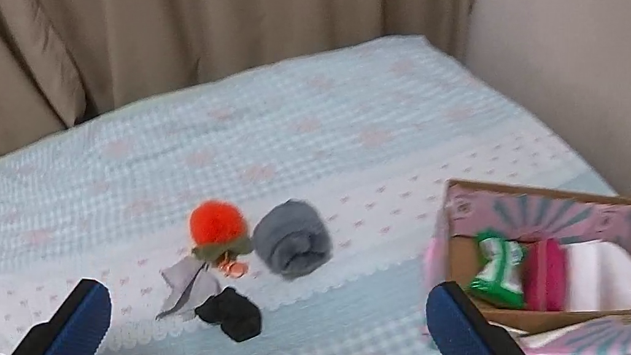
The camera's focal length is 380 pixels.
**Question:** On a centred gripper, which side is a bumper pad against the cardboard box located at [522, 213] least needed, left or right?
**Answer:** left

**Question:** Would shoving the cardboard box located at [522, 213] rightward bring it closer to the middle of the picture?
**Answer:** no

